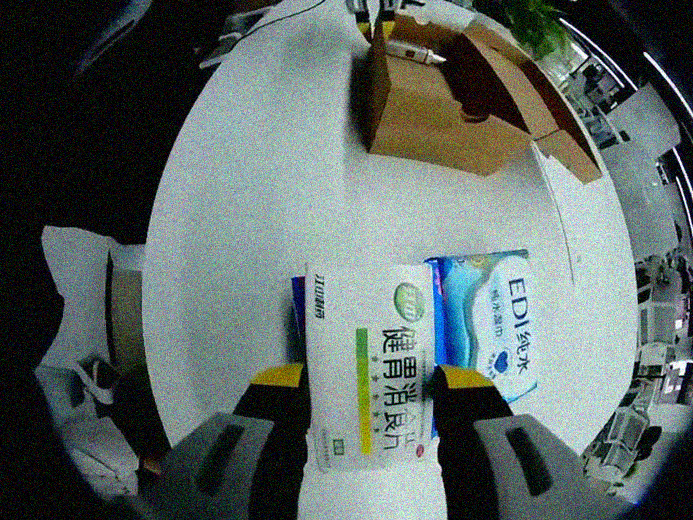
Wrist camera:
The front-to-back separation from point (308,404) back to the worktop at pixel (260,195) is 10.9 cm.
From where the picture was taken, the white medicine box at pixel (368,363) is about 10.1 cm away.
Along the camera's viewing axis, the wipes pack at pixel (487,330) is 13.3 cm out.
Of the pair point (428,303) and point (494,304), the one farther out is point (494,304).
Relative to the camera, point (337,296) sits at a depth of 10.5 cm.
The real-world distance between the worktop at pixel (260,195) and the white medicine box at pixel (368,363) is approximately 17.7 cm.
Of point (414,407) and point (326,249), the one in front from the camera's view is point (414,407).
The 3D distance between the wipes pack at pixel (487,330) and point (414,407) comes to 7.4 cm.
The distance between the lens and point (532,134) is 15.7 cm.
